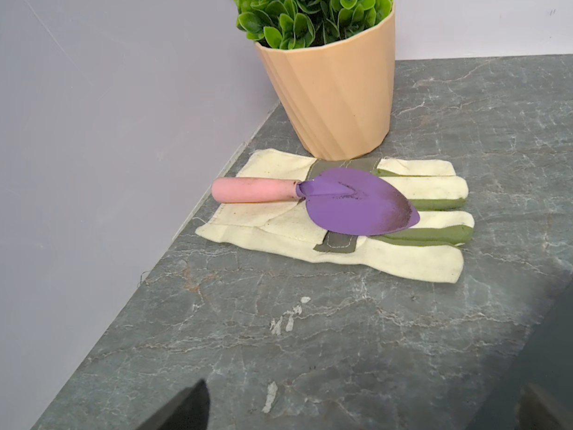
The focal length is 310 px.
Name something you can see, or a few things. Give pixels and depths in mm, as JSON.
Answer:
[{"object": "glove", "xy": [425, 251], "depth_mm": 231}, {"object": "purple trowel", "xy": [357, 201], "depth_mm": 269}]

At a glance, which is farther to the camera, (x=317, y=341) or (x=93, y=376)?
(x=93, y=376)

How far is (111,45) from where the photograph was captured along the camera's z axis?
352 millimetres

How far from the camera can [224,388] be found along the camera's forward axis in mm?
231

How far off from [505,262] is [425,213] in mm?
75

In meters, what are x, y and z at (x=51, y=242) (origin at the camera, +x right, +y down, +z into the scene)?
(-0.196, 0.023, 0.323)

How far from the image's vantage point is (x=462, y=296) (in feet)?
0.686

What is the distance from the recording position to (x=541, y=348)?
0.491 feet

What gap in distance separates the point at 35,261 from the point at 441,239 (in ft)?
1.111

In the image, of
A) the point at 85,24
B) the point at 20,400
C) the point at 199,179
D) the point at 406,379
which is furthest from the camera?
the point at 199,179

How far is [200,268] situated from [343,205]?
0.146 m

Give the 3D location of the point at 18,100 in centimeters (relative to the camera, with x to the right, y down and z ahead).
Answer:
(-20.0, -8.2, 29.9)

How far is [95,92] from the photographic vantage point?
343mm

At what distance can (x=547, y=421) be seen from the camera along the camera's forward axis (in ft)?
0.225

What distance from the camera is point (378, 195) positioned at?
273 millimetres

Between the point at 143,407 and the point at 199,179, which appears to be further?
the point at 199,179

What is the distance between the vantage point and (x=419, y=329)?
0.206m

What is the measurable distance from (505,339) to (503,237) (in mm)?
83
